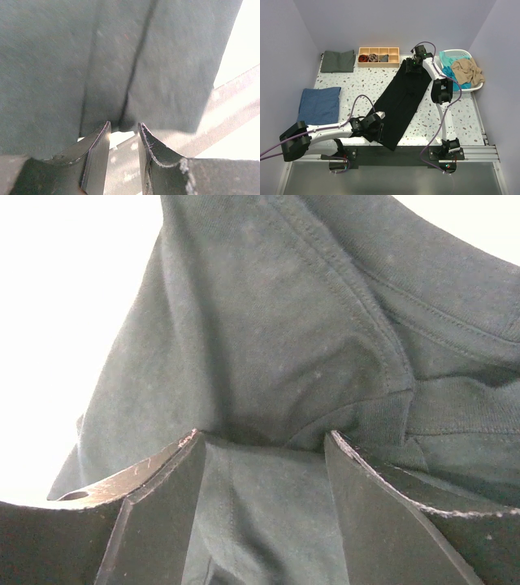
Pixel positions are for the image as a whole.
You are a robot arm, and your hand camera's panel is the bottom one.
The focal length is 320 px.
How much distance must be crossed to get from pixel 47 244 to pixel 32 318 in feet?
0.15

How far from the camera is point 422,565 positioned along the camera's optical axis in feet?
0.20

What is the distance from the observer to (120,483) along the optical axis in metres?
0.08

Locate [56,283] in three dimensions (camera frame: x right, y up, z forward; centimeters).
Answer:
(-10.9, 5.8, 16.4)

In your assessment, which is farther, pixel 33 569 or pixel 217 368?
pixel 217 368

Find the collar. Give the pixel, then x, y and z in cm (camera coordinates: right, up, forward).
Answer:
(438, 415), at (6.2, -0.7, 11.4)

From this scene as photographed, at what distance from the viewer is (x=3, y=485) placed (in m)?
0.27

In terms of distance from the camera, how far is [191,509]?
12.3 centimetres

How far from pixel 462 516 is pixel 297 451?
9.5 cm

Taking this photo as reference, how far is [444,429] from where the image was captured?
0.11 metres

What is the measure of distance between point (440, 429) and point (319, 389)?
1.81 inches

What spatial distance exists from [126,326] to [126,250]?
0.03 metres

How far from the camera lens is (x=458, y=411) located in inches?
4.39

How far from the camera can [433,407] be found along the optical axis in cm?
11.5

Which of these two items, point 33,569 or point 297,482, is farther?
point 297,482

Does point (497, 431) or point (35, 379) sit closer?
point (497, 431)

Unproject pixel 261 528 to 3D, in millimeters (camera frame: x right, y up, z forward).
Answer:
(-3, -69, 164)

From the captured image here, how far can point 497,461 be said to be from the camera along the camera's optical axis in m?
0.11
